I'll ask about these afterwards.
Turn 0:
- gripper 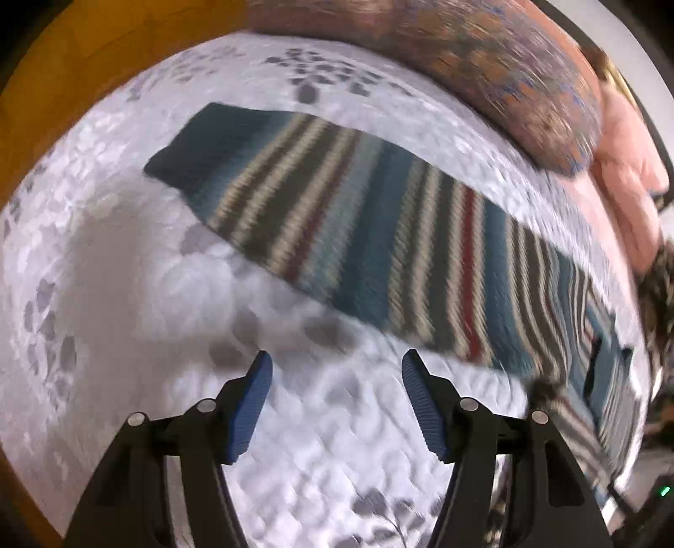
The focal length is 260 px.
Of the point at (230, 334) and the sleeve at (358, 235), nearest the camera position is the point at (230, 334).
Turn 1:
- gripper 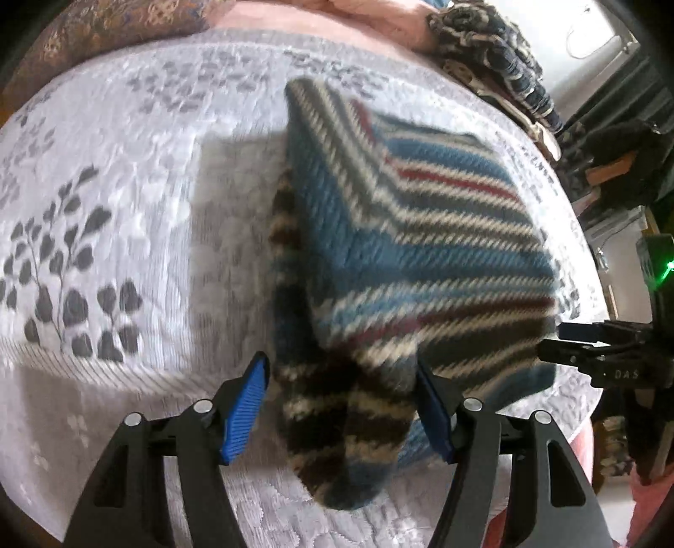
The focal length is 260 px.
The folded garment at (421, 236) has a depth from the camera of 13.9 cm.
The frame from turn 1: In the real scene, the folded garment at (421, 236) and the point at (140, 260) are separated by 18.1 cm, point to point.
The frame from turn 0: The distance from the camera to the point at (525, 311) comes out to 18.0 cm.
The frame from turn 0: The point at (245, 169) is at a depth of 15.4 cm.
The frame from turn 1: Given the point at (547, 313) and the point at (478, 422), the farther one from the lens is the point at (547, 313).
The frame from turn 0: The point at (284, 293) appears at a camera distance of 14.3 cm.
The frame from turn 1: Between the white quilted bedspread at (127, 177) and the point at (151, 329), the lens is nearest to the point at (151, 329).
